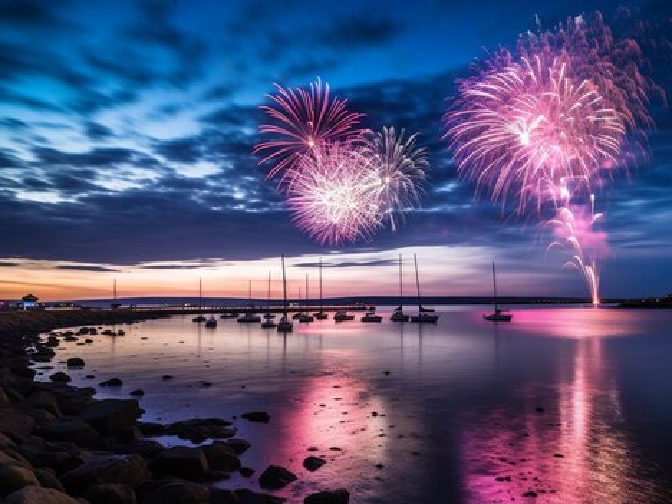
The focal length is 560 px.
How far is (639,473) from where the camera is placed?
59.1 feet

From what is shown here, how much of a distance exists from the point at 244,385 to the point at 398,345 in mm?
40550

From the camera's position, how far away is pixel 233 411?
29.3m

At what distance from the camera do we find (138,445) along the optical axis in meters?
19.5

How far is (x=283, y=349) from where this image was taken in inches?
2797

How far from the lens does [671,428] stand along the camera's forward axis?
24.9 meters

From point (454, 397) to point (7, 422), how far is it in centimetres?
2438

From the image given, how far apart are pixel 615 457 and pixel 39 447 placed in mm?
19049

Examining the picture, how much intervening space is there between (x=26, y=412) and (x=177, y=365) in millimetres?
30827

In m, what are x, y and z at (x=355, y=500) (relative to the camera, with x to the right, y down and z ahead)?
(0.55, 6.92, 15.61)

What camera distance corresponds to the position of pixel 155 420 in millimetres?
26434

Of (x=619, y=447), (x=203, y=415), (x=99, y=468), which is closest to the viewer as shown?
(x=99, y=468)

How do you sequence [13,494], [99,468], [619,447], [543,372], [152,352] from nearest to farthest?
[13,494] → [99,468] → [619,447] → [543,372] → [152,352]

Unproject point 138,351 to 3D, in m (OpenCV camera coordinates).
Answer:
(-22.54, 11.40, 65.76)

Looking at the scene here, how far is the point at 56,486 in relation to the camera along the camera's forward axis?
1282 centimetres

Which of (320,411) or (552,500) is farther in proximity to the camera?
(320,411)

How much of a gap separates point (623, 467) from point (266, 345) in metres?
62.4

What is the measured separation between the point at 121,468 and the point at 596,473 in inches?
570

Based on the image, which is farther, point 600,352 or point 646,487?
point 600,352

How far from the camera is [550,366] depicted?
5112 centimetres

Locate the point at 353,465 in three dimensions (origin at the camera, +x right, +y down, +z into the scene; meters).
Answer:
(0.62, 7.19, 18.83)

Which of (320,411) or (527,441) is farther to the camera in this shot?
(320,411)

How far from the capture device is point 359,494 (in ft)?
52.9
